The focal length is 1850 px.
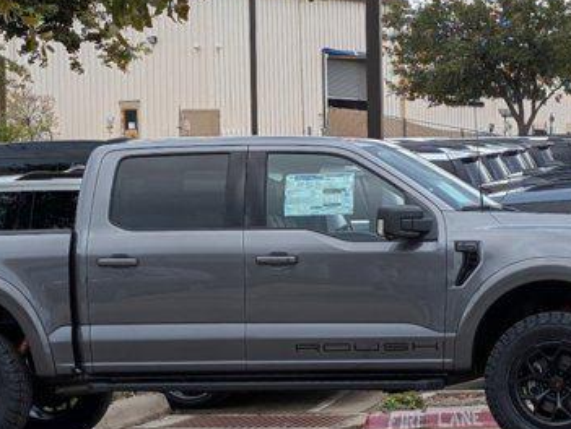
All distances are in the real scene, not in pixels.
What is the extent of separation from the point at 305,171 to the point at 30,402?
240cm

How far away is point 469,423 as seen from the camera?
13.4 meters

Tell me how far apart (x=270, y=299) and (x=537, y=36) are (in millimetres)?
41784

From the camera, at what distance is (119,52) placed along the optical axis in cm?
1997

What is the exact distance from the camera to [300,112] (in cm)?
7221

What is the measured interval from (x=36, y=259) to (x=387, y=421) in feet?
9.94

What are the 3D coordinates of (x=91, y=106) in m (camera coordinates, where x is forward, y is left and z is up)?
(70.06, 7.34, 4.10)

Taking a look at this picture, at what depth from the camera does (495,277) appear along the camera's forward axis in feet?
38.4

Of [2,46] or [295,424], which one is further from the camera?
[2,46]

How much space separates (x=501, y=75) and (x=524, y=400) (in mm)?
43138

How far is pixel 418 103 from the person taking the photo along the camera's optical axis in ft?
257

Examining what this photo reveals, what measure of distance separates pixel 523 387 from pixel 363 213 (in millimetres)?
1517

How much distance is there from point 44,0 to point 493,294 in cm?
847

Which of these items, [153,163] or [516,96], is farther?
[516,96]

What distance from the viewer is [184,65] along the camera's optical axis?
70252 millimetres

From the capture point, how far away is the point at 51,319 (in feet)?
40.2

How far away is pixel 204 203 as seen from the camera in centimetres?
1226

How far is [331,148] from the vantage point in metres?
12.1

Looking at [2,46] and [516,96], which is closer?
[2,46]

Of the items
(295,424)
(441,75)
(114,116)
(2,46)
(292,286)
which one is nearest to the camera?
(292,286)

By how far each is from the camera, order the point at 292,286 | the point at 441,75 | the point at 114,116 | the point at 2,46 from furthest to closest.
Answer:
the point at 114,116
the point at 441,75
the point at 2,46
the point at 292,286

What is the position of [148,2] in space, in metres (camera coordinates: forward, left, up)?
(11.95, 0.88, 1.37)

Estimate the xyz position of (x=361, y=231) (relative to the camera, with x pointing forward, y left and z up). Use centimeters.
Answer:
(1201, -50, -11)
